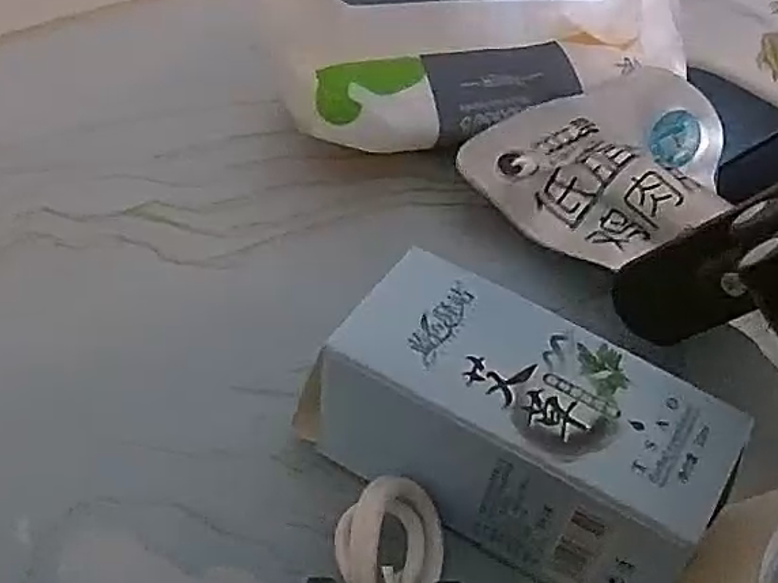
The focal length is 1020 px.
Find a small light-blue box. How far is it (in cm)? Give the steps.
Position in the image: (552, 447)
Edge pixels: (335, 334), (772, 568)
Size in pixels = √((772 − 335)² + (568 − 334)²) = 496 px
Actual size ≈ 8.1 cm
Depth = focal length × actual size ÷ size in pixels = 1020 × 8.1 ÷ 496 = 16.7 cm
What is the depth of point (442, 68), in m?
0.23
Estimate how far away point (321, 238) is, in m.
0.23
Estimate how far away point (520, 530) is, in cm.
17.0
